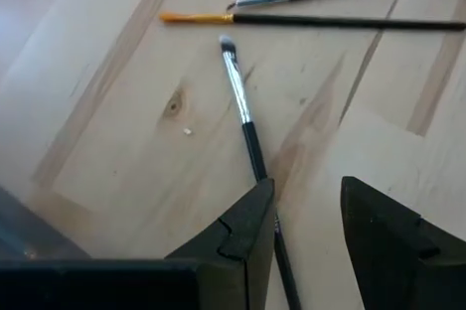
<question>What planar nudge makes the fingers point straight at the thin black-handled paintbrush located at column 230, row 58? (Unit: millimetres) Return JSON. Count right and up as positive.</question>
<answer>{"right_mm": -36, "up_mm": 35}</answer>
<question>Tell me how far into the scene the thin black-handled paintbrush located at column 230, row 58 sits, measured from the camera. (Unit: millimetres) Return JSON.</question>
<answer>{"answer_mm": 171}</answer>
